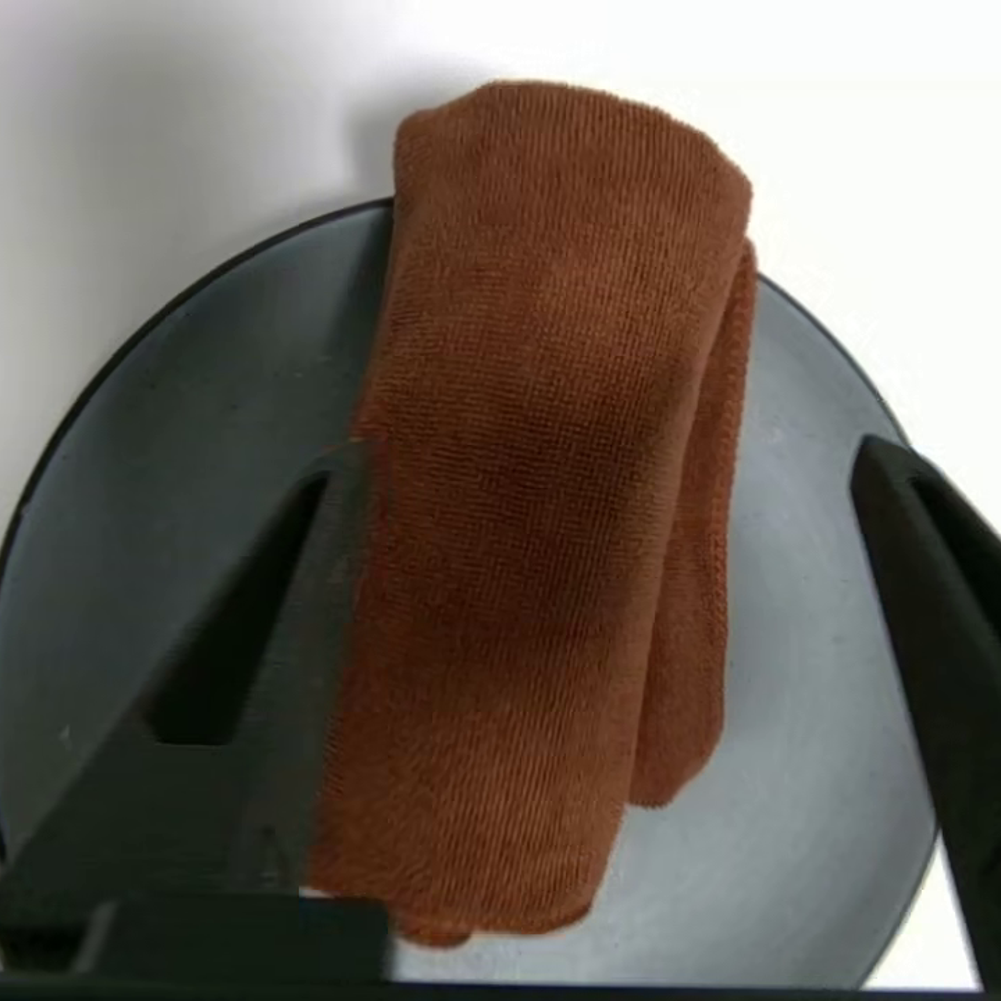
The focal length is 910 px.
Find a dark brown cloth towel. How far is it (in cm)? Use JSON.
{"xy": [530, 711], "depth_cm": 17.9}
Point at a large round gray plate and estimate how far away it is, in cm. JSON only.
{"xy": [759, 887], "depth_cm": 23.4}
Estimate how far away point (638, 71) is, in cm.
26.2
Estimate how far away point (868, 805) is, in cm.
23.9
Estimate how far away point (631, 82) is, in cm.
26.2
